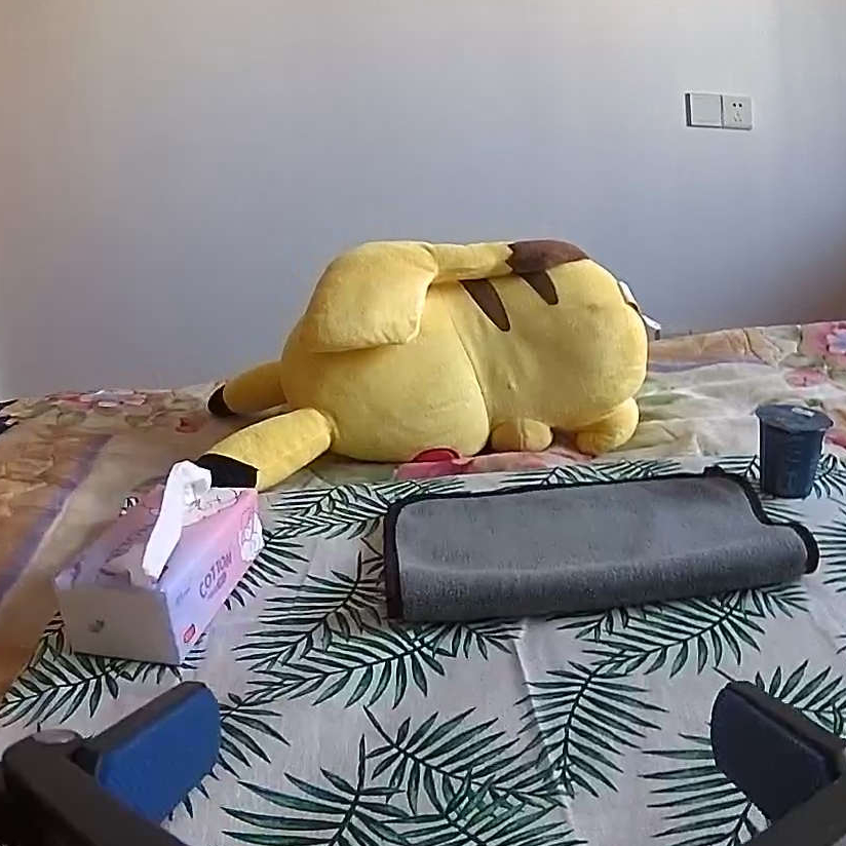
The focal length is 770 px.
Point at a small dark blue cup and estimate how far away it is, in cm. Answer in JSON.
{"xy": [792, 433], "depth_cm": 58.4}
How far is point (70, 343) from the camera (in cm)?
166.1
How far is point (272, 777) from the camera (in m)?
0.34
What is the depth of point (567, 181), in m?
1.61
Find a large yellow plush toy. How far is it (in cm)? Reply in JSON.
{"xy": [506, 345], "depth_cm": 74.8}
